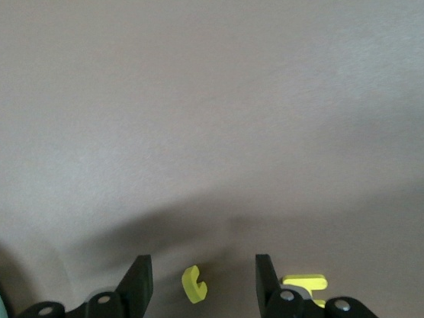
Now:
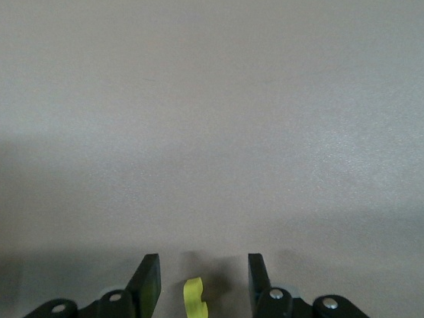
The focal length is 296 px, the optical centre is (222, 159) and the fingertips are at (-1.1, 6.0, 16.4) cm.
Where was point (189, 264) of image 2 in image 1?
[185, 250]
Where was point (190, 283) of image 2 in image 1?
[186, 271]
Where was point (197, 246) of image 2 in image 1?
[193, 236]
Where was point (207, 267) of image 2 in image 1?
[205, 251]
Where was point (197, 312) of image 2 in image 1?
[195, 292]
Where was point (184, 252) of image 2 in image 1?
[180, 242]
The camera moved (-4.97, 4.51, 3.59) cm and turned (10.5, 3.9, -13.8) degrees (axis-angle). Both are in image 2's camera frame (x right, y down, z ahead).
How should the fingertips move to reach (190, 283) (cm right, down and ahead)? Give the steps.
Same point in image 1: (186, 271)
Lens distortion: small
With the camera's turn undone = (186, 271) rotated by (-10.5, -3.9, 13.8) degrees = (126, 324)
Disparity in x = 126 - 190 = -64 px
Pixels from centre = 126 - 222 = -96 px
Depth = (focal length * move right - pixels from centre * move ahead) / disparity = (296 * (-4.97) - (-96) * 3.59) / (-64) = (-1471.12 - (-344.64)) / (-64) = -1126.48 / (-64) = 17.6 cm
Right of the camera = (x - centre x) * depth / focal length = (190 - 222) * 17.6 / 296 = -1.9 cm
Down from the camera = (y - centre y) * depth / focal length = (283 - 159) * 17.6 / 296 = 7.4 cm
From the fingertips = (right, down, depth) - fingertips = (-1.9, 7.4, 17.6) - (-1.1, 6.0, 16.4) = (-0.8, 1.4, 1.2) cm
Would the fingertips close on that exact spot? maybe
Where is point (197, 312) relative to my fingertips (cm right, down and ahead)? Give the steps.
Same point in image 1: (195, 292)
Lens distortion: small
With the camera's turn undone = (195, 292) rotated by (-10.5, -3.9, 13.8) degrees = (129, 351)
Disparity in x = 129 - 197 = -68 px
Pixels from centre = 129 - 222 = -93 px
Depth = (focal length * move right - pixels from centre * move ahead) / disparity = (296 * (-4.97) - (-93) * 3.59) / (-68) = (-1471.12 - (-333.87)) / (-68) = -1137.25 / (-68) = 16.7 cm
Right of the camera = (x - centre x) * depth / focal length = (197 - 222) * 16.7 / 296 = -1.4 cm
Down from the camera = (y - centre y) * depth / focal length = (312 - 159) * 16.7 / 296 = 8.6 cm
From the fingertips = (right, down, depth) - fingertips = (-1.4, 8.6, 16.7) - (-1.1, 6.0, 16.4) = (-0.3, 2.6, 0.3) cm
Would the fingertips close on that exact spot? no
